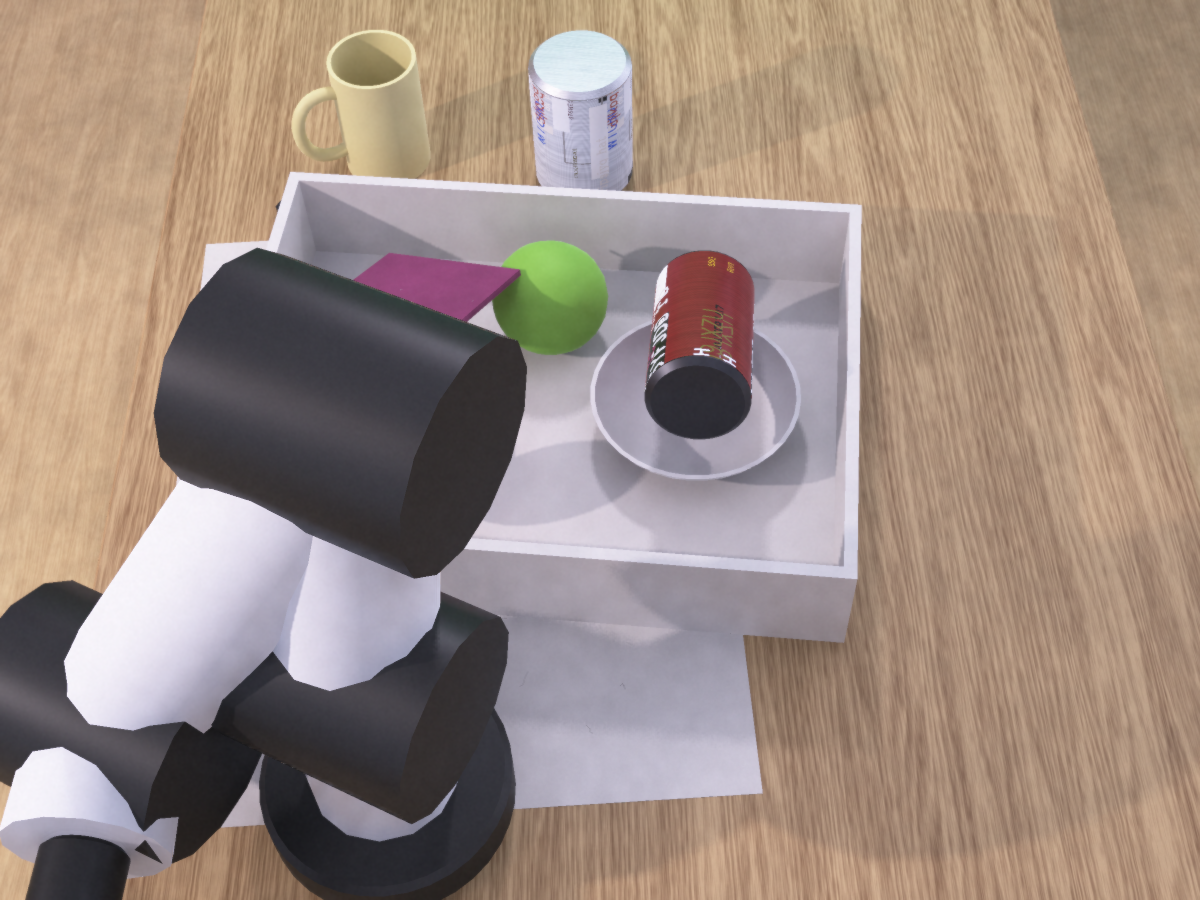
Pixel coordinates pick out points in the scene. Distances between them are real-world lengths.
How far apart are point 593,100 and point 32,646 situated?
0.545 metres

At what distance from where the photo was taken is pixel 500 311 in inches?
41.53

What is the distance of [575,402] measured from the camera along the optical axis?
1.070 metres

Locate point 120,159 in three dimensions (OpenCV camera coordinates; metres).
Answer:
(-0.691, -0.418, 2.257)

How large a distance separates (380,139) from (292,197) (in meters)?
0.103

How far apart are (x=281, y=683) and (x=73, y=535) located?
4.055ft

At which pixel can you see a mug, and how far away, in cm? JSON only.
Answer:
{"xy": [372, 112], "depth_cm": 114.1}

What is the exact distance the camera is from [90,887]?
0.744 metres

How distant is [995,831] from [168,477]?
1.874 ft

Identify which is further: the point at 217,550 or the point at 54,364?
the point at 54,364

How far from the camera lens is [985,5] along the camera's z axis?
4.299 ft

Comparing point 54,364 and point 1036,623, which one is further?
point 54,364

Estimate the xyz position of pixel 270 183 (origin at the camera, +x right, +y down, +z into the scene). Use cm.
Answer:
(-25.4, -20.5, 120.7)

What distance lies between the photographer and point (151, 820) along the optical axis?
29.80 inches

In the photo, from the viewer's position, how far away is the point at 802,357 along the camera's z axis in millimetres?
1089

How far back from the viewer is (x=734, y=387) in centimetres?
95.0

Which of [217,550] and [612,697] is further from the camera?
[612,697]

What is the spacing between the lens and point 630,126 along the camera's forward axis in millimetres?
1153
